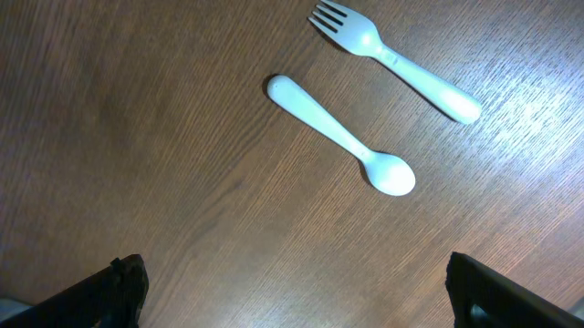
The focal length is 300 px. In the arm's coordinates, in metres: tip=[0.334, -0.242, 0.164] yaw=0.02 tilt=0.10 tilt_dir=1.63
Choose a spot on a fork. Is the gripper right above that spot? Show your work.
Fork: pixel (351, 30)
Spot straight below the gripper: (291, 138)
Error right in the picture ~ 0.045 m
Error up in the picture ~ 0.086 m
Picture right, in the arm's axes = (cos(yaw), sin(yaw)) = (cos(0.02), sin(0.02)) = (1.000, 0.020)
Picture up, in the arm's axes = (-sin(yaw), cos(yaw)) = (-0.020, 1.000)
Move = error right * picture right + error up * picture up = 0.045 * (1.000, 0.020) + 0.086 * (-0.020, 1.000) = (0.043, 0.087) m
Target = tip + move = (0.334, -0.242) + (0.043, 0.087) = (0.377, -0.155) m
Length of the move = sqrt(0.043**2 + 0.087**2) = 0.097 m
Lined up (within 0.02 m)? 0.097 >= 0.02, so no
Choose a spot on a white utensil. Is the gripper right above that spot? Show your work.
White utensil: pixel (390, 173)
Spot straight below the gripper: (291, 138)
Error right in the picture ~ 0.087 m
Error up in the picture ~ -0.029 m
Picture right, in the arm's axes = (cos(yaw), sin(yaw)) = (cos(0.02), sin(0.02)) = (1.000, 0.020)
Picture up, in the arm's axes = (-sin(yaw), cos(yaw)) = (-0.020, 1.000)
Move = error right * picture right + error up * picture up = 0.087 * (1.000, 0.020) + (-0.029) * (-0.020, 1.000) = (0.088, -0.027) m
Target = tip + move = (0.334, -0.242) + (0.088, -0.027) = (0.422, -0.269) m
Length of the move = sqrt(0.088**2 + (-0.027)**2) = 0.092 m
Lined up (within 0.02 m)? 0.092 >= 0.02, so no
